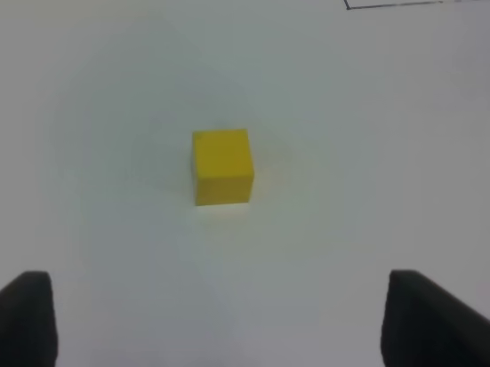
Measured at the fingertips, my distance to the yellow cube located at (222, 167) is 9.4 in.
